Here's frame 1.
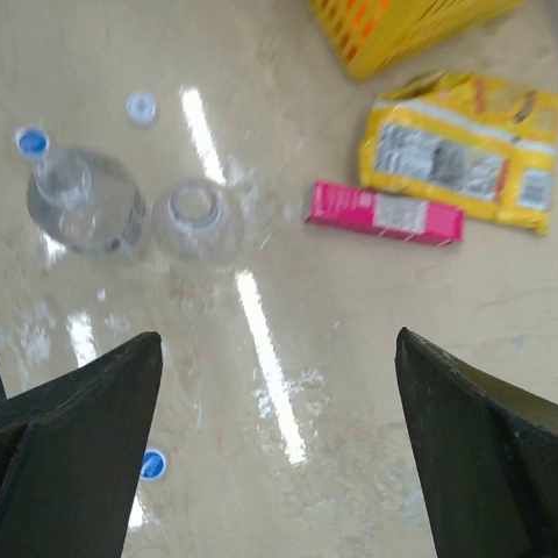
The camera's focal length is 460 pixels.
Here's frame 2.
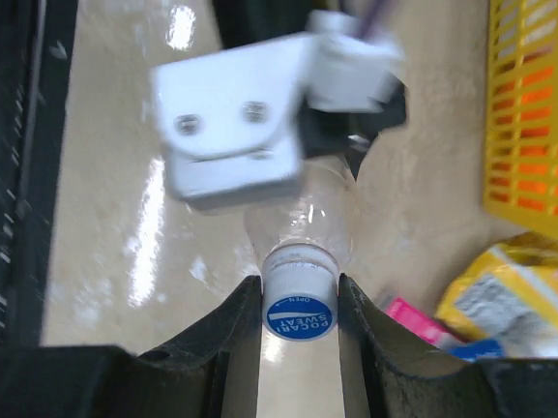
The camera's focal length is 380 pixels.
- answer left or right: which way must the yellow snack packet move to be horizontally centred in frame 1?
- Left
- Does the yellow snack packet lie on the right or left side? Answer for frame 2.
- Right
